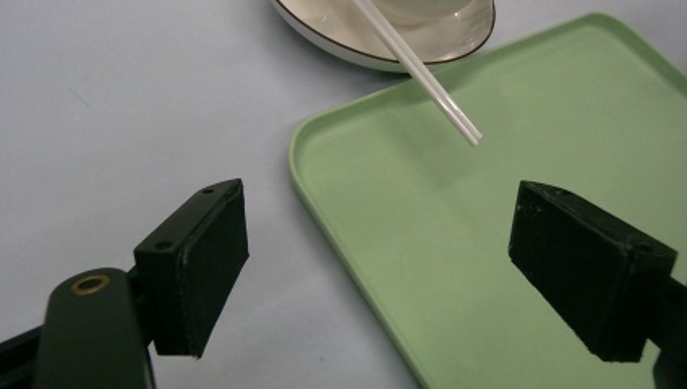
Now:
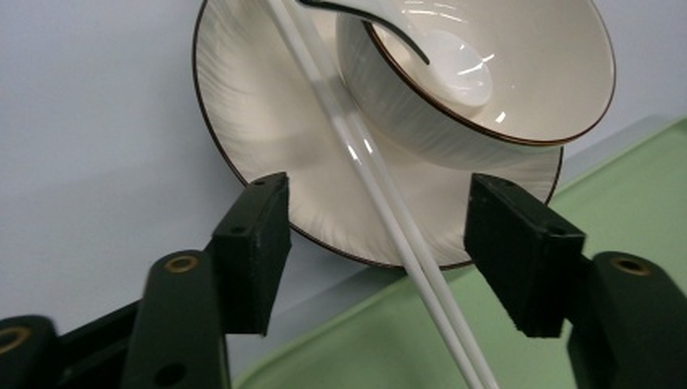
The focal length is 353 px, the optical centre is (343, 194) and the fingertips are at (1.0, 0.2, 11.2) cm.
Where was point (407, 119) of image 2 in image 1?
out of view
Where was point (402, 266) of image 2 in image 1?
[397, 58]
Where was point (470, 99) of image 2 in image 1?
out of view
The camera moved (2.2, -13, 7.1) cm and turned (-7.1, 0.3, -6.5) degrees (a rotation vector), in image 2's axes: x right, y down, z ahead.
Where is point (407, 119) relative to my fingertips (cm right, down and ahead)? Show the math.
Same point in image 1: out of view, so can't triangulate
Depth ~ 12.1 cm
Right of the camera = (x - centre x) * depth / focal length = (407 - 343) * 12.1 / 353 = 2.2 cm
Down from the camera = (y - centre y) * depth / focal length = (119 - 194) * 12.1 / 353 = -2.6 cm
Offset = (right, down, depth) - fingertips = (2.2, -2.6, 12.1) - (1.0, 0.2, 11.2) = (1.2, -2.8, 0.9) cm
Is that point where the fingertips would close? no
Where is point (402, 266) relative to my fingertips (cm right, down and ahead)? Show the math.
Same point in image 1: (397, 58)
Lens distortion: small
Without the rotation = (397, 58) rotated by (7.1, -0.3, 6.5) degrees = (417, 13)
Parallax in y = 13 - 266 = -253 px
Pixels from centre = 13 - 194 = -181 px
Depth = (focal length * move down - pixels from centre * move ahead) / parallax = (353 * (-13) - (-181) * 7.1) / (-253) = (-4589 - (-1285.1)) / (-253) = -3303.9 / (-253) = 13.1 cm
Right of the camera = (x - centre x) * depth / focal length = (402 - 343) * 13.1 / 353 = 2.2 cm
Down from the camera = (y - centre y) * depth / focal length = (266 - 194) * 13.1 / 353 = 2.7 cm
Offset = (right, down, depth) - fingertips = (2.2, 2.7, 13.1) - (1.0, 0.2, 11.2) = (1.2, 2.5, 1.9) cm
Is that point where the fingertips would close? no
